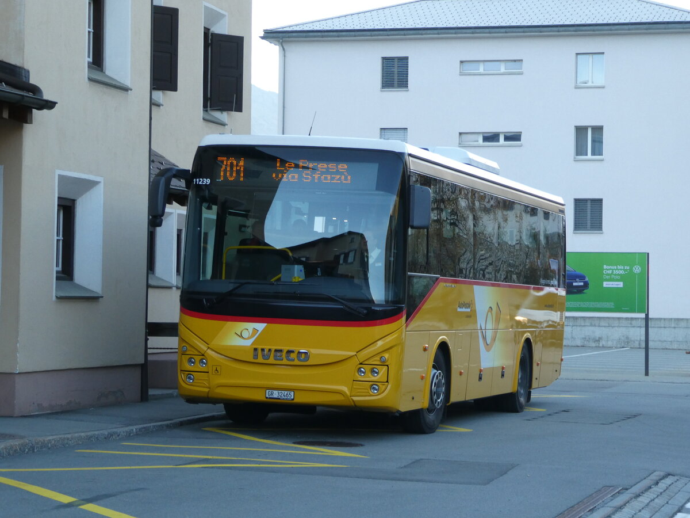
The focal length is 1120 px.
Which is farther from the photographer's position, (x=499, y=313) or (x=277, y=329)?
(x=499, y=313)

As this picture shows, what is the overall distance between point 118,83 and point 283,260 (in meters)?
4.98

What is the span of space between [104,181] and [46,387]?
9.69 ft

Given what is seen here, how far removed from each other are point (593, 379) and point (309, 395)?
1612 centimetres

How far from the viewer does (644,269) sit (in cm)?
3027

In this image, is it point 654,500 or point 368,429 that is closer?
point 654,500

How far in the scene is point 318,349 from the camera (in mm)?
11789

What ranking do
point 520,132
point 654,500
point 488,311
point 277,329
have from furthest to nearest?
point 520,132, point 488,311, point 277,329, point 654,500

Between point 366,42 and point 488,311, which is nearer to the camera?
point 488,311

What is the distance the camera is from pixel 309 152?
12.1 metres

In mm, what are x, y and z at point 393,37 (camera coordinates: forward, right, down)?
(47719, 2061, -9403)

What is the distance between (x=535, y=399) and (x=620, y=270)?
44.5ft

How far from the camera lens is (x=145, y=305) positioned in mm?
16031

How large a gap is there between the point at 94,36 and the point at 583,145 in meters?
33.1

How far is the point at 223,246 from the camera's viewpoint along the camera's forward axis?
12.1 meters

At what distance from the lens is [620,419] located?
15766 mm

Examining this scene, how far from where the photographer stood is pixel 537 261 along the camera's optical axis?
17.6 m

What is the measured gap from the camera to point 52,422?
1272 centimetres

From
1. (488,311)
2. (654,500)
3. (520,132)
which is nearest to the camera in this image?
(654,500)

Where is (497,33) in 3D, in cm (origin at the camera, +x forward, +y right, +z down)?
(4656, 632, -934)

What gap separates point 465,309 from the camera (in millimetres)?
14219

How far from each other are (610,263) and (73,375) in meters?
22.2

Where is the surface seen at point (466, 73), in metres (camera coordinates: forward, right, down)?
(46.81, 5.06, -7.69)
